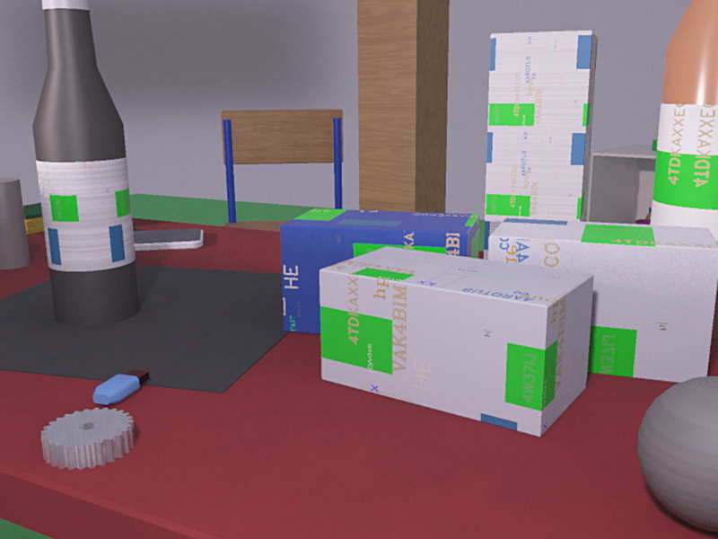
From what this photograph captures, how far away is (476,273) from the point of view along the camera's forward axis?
1.278ft

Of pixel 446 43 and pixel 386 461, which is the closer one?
pixel 386 461

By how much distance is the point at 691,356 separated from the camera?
402 millimetres

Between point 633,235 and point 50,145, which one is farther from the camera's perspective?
point 50,145

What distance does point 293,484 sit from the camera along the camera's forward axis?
0.309 meters

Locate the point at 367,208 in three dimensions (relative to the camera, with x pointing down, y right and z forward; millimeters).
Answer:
(-156, 22, 1876)

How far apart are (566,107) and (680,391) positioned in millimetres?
269

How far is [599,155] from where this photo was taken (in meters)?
1.754

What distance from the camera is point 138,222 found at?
91.9 centimetres

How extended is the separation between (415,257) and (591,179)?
142.9cm

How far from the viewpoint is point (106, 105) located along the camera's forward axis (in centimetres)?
49.8

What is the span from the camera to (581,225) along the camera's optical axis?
1.482ft

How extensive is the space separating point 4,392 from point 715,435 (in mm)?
357

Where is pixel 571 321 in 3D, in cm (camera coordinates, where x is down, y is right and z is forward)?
(2.6, 10.6, 36.4)

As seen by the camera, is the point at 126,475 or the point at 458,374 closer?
the point at 126,475

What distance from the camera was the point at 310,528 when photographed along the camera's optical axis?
27.8cm

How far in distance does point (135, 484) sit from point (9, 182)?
1.500 ft
